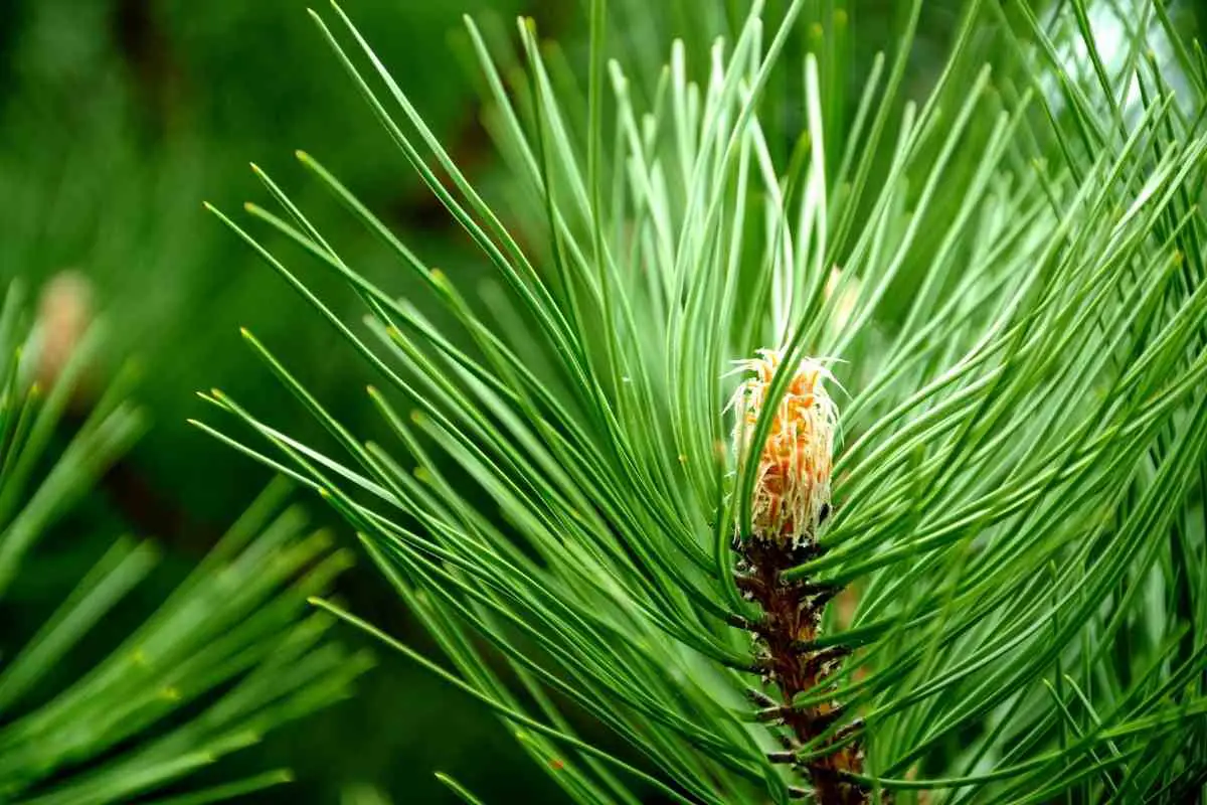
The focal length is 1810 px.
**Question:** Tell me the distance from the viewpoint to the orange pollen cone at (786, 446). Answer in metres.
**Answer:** 0.256 metres

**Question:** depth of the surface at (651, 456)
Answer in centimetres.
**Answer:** 25.1 centimetres

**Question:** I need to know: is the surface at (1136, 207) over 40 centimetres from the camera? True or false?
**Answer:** false

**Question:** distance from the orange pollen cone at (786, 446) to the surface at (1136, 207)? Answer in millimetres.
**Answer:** 59 millimetres

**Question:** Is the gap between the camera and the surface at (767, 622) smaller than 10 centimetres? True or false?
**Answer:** false

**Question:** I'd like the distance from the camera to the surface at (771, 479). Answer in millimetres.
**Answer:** 255 millimetres

